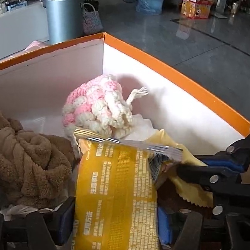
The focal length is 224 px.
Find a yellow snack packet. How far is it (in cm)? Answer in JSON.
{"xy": [114, 204], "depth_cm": 11.8}
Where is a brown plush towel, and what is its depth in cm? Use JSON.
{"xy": [19, 155], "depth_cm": 15.8}
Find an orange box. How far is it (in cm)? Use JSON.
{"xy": [204, 93], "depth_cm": 19.0}
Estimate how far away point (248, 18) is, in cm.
279.0
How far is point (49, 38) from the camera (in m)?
1.42
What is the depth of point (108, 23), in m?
1.71
